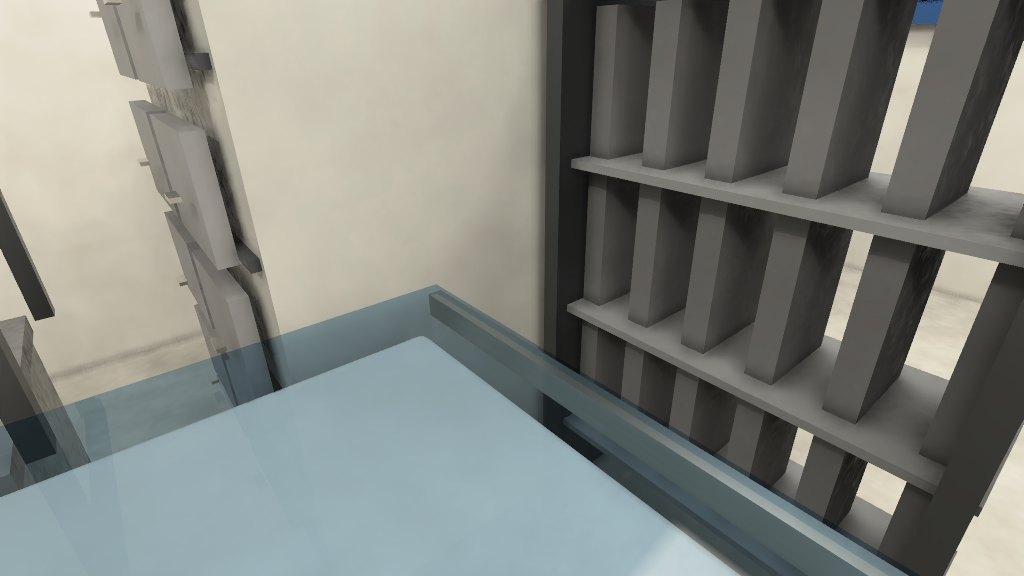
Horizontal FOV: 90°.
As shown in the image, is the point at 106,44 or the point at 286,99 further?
the point at 106,44

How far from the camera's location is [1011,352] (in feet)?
2.230

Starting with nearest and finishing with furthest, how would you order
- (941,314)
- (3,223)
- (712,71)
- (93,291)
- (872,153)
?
(872,153) < (712,71) < (3,223) < (93,291) < (941,314)

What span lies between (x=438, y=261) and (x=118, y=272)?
2.001m

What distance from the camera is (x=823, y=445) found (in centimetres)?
102.6

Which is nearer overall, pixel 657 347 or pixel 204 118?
pixel 204 118

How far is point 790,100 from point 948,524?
2.646 feet

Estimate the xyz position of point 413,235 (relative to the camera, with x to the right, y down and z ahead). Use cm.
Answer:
(-21.7, -11.5, 113.0)

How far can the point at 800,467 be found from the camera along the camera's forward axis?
4.599ft

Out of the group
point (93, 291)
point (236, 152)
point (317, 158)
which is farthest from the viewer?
point (93, 291)

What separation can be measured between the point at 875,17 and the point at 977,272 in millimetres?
2777

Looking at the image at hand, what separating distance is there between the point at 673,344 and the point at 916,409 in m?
0.474

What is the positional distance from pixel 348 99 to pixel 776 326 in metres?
0.938

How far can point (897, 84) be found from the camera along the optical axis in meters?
2.815

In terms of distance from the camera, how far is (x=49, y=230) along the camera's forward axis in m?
2.154

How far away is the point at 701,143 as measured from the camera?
119.1 cm

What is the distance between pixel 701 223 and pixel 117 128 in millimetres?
2412

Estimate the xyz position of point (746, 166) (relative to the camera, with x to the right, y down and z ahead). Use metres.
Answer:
(0.473, -0.245, 1.036)

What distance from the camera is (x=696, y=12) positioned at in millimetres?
1030

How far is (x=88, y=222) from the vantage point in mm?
2227

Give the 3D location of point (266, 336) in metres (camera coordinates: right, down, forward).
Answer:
(-0.548, 0.108, 1.146)

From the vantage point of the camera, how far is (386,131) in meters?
1.014

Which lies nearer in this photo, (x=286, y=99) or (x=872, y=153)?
(x=286, y=99)
